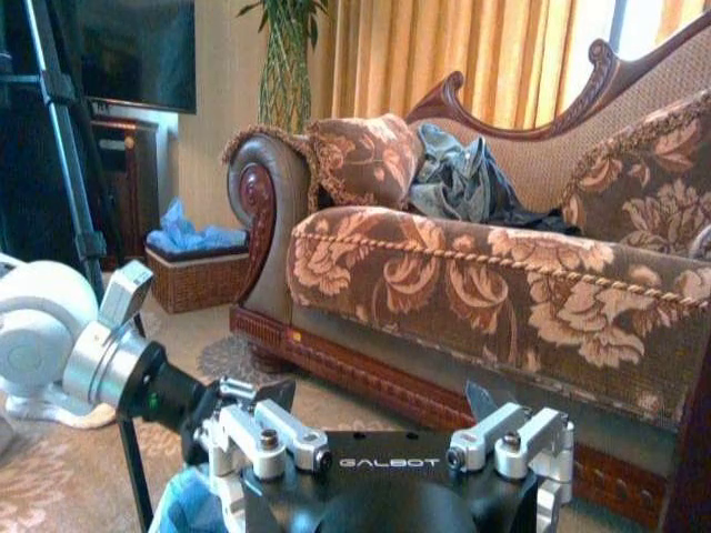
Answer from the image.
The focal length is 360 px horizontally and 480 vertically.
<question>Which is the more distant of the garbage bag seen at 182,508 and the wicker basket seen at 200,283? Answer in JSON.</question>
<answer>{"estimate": "wicker basket"}</answer>
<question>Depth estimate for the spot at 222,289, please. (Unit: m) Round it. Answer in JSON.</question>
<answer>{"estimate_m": 1.72}</answer>
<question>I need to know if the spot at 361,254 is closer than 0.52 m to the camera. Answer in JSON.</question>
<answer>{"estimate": false}</answer>
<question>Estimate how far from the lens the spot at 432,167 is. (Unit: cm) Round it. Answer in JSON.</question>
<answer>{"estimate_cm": 145}</answer>
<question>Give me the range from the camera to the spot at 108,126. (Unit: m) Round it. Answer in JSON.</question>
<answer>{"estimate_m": 2.19}</answer>
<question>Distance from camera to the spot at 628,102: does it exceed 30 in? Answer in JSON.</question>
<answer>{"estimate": true}</answer>
